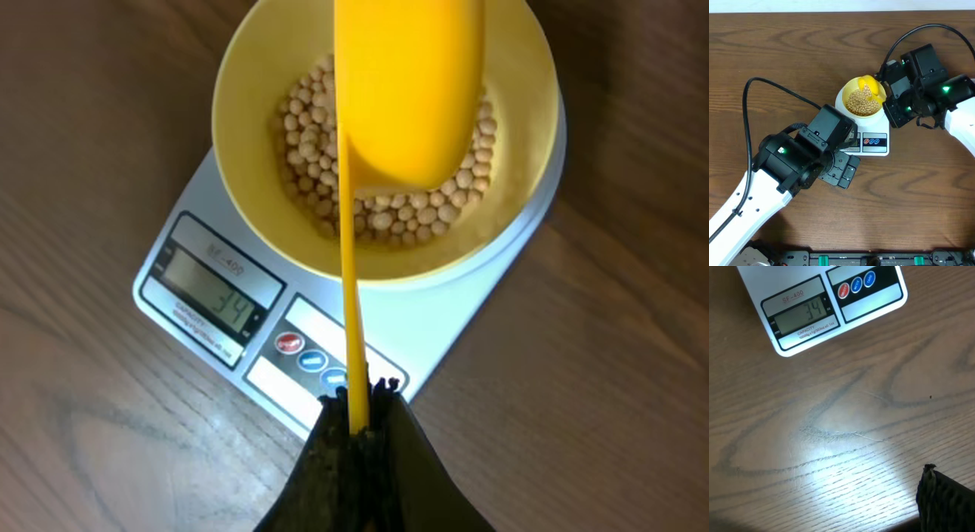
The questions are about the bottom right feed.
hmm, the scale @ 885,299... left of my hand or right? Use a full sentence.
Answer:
The scale @ 885,299 is positioned to the gripper's right.
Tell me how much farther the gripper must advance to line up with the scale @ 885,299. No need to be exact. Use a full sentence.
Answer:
Depth-wise, along the approach, the scale @ 885,299 lies in front of the fingers by 20 cm.
